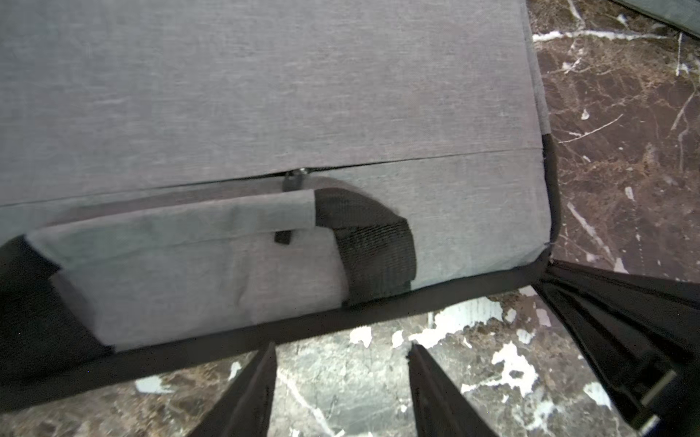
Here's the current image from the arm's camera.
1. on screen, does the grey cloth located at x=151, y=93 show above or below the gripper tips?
above
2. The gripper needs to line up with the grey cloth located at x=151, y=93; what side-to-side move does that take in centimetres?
left: 9.0
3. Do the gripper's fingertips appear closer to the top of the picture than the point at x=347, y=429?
yes
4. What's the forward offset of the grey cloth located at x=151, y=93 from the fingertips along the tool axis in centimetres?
6.5
